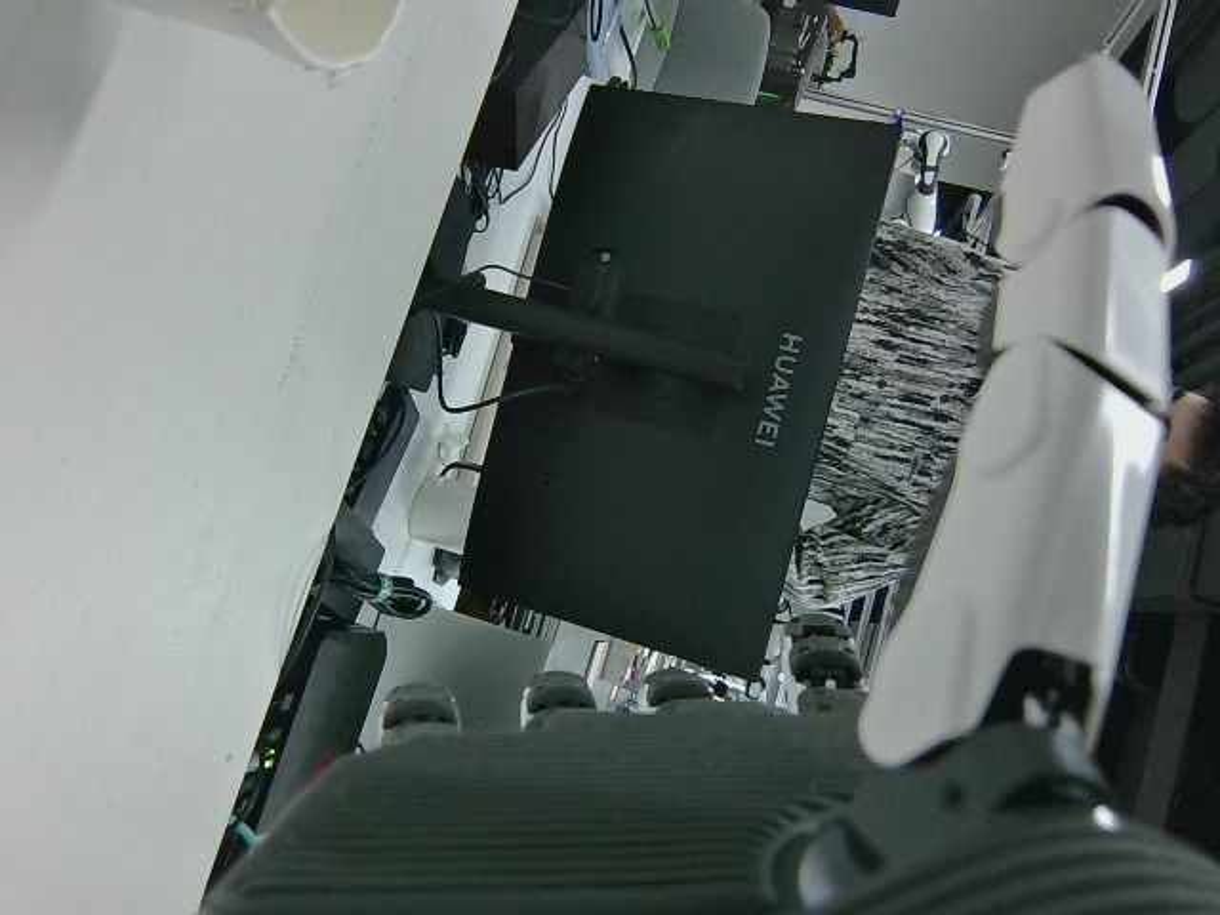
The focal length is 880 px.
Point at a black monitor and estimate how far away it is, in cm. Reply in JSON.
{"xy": [713, 223], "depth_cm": 84.4}
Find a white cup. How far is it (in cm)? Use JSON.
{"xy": [336, 42], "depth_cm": 29.4}
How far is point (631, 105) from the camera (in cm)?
88.6
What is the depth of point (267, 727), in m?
0.721
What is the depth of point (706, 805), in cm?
9.3
